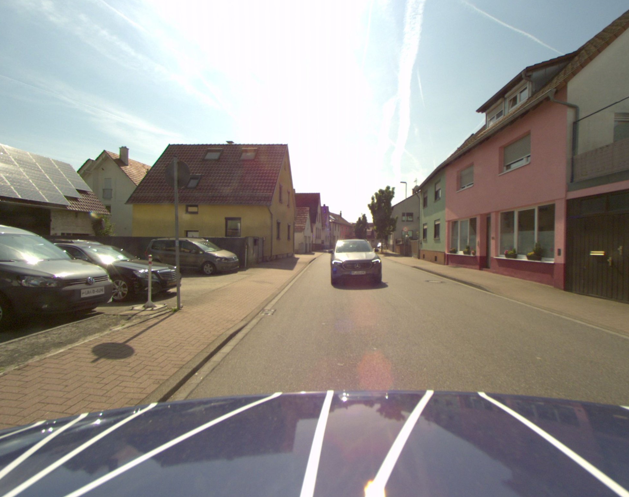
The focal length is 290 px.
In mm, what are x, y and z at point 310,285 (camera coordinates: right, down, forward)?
(-114, 1422, 11540)

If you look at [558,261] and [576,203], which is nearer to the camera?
[576,203]

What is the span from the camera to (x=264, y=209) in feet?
64.0

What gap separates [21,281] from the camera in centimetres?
474

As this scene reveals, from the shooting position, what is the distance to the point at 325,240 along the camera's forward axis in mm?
56838

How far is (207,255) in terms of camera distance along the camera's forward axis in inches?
540

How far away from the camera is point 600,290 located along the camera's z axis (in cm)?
737

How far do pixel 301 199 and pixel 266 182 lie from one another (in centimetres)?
2754

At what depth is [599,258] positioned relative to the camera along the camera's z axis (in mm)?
7359

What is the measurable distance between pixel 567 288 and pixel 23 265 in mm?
13163

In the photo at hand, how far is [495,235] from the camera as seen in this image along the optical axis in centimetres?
1224

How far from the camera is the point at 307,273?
15.2 m

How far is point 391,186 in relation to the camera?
122 ft

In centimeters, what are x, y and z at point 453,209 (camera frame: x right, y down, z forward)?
(805, -226, 1653)

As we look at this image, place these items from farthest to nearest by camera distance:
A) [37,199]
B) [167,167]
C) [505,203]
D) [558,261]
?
[37,199] → [505,203] → [558,261] → [167,167]

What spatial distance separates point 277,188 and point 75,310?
54.5 feet

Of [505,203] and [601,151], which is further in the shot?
[505,203]

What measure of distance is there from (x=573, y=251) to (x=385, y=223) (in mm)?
27599

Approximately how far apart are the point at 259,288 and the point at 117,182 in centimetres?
2914

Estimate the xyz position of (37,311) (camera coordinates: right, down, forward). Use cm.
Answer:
(-404, 92, 458)

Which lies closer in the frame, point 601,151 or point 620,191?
point 620,191

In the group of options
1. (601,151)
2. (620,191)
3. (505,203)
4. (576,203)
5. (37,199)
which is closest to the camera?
(620,191)

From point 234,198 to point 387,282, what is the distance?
12521mm
